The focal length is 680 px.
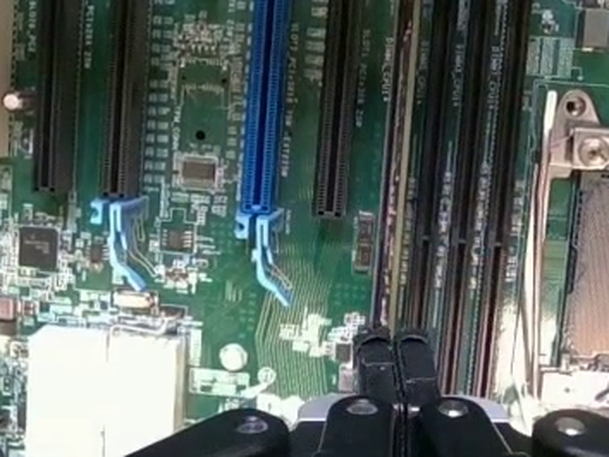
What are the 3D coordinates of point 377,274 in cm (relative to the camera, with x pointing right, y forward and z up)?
(2.2, 19.9, -1.3)

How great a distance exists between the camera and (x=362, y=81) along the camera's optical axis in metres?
0.191

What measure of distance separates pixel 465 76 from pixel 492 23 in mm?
17

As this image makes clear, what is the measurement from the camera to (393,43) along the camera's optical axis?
0.188 metres

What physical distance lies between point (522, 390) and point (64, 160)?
5.86 inches

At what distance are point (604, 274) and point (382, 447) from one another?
0.120 meters

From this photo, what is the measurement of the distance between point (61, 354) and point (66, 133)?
0.064m

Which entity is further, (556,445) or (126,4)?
(126,4)

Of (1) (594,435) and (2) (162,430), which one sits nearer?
(1) (594,435)

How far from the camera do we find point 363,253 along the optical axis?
0.654 ft

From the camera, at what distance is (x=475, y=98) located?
186 millimetres

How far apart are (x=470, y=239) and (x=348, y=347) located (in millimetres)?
49

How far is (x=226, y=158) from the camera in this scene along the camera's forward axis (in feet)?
0.654

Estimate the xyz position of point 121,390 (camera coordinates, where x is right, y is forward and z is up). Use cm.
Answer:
(-5.4, 20.7, -4.7)

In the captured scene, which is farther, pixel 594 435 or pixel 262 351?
pixel 262 351

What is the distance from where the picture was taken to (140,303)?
0.679 feet

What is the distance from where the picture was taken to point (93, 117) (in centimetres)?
20.0

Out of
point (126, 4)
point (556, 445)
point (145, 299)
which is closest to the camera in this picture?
point (556, 445)

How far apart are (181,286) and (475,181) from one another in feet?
0.302

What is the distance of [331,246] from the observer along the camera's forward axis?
0.201 metres

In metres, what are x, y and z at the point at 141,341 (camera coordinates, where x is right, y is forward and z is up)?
(-0.048, 0.206, -0.033)

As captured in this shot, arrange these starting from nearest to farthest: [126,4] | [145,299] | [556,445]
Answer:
[556,445], [126,4], [145,299]

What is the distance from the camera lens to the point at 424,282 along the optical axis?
0.648ft
